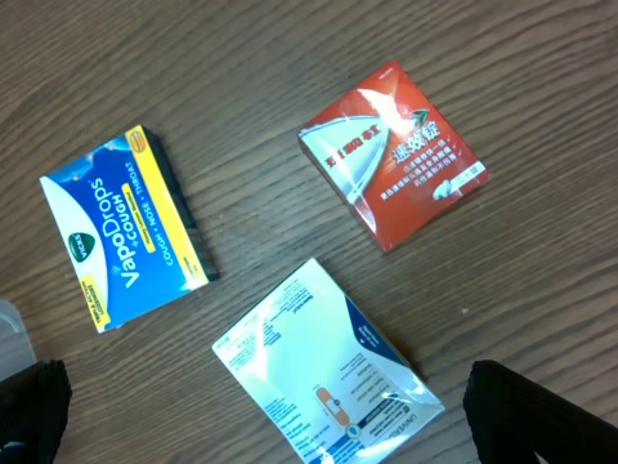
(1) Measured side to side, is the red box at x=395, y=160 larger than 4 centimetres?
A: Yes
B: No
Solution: A
